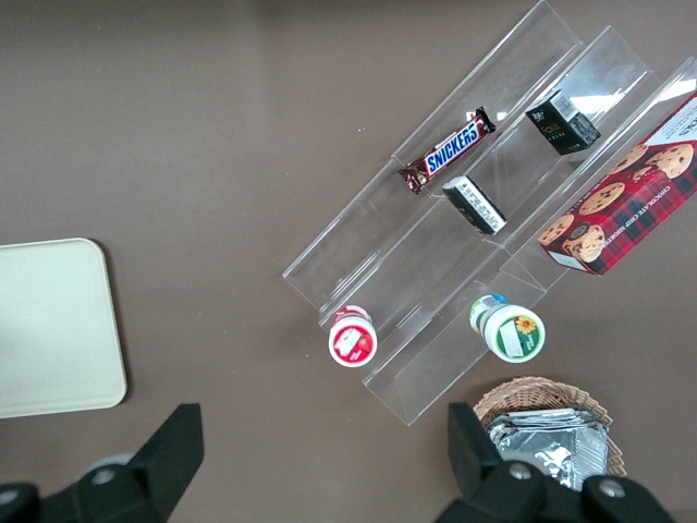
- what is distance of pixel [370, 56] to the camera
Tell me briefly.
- Around 59.0 cm.
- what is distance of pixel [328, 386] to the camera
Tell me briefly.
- Around 64.3 cm.
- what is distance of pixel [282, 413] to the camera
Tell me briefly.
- Around 64.8 cm.
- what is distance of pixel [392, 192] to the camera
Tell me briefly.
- Around 60.9 cm.
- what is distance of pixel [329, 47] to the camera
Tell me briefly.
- Around 58.8 cm.
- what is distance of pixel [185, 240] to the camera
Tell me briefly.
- Around 61.9 cm.
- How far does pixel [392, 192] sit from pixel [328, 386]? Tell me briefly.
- About 30.0 cm apart.
